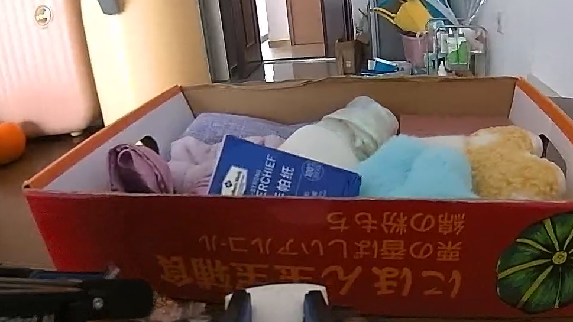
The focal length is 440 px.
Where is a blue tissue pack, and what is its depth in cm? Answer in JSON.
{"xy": [247, 169], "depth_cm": 21.6}
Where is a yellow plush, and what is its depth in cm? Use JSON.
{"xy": [510, 169], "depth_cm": 21.1}
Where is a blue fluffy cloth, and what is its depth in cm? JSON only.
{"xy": [408, 166], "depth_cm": 22.8}
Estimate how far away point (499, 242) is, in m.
0.17
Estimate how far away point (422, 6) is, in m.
2.25
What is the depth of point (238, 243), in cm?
20.3
